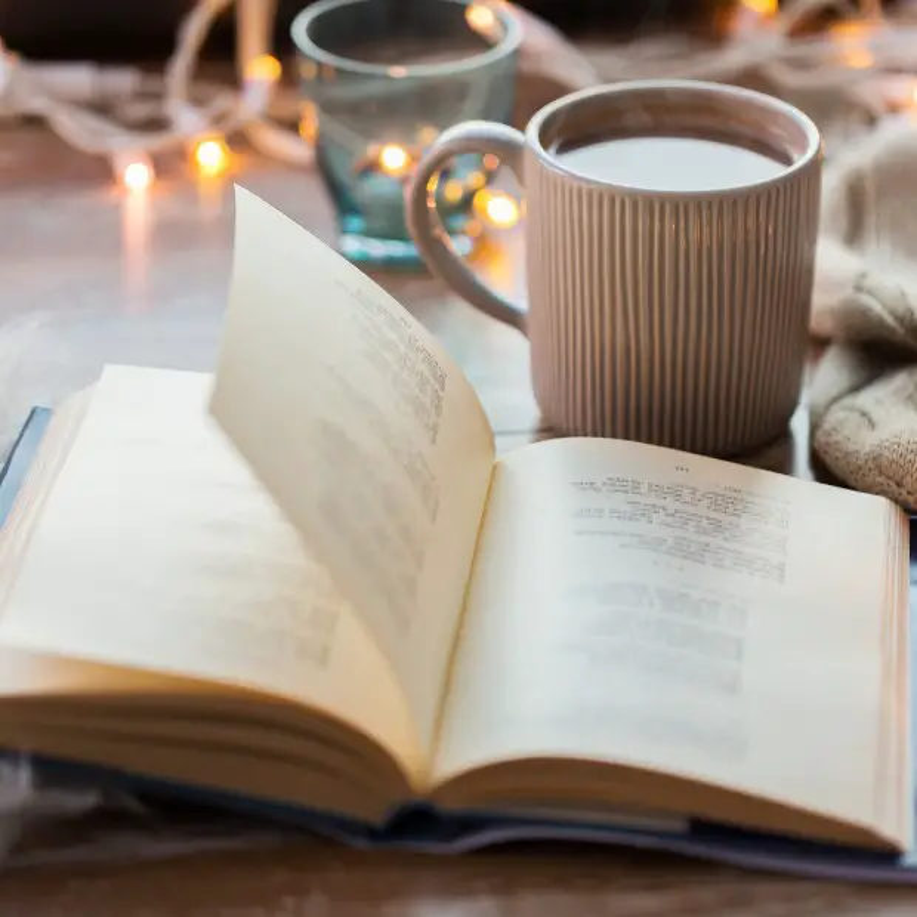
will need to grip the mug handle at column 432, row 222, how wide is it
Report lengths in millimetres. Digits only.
36

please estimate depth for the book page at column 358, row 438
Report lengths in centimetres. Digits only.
52.2

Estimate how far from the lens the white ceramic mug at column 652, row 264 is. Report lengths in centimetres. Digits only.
57.1

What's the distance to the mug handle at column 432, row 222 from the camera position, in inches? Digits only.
24.7

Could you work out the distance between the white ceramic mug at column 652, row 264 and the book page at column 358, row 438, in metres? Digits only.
0.104

